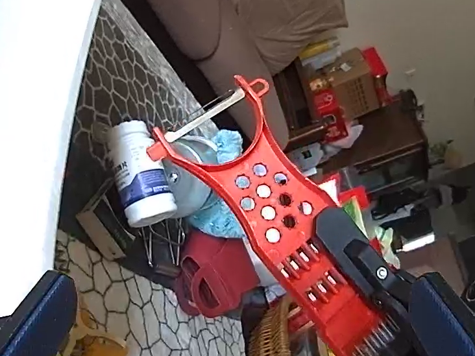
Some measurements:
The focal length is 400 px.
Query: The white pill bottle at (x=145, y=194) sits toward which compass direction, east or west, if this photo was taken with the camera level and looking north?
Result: west
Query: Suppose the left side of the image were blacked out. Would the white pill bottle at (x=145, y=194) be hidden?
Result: yes
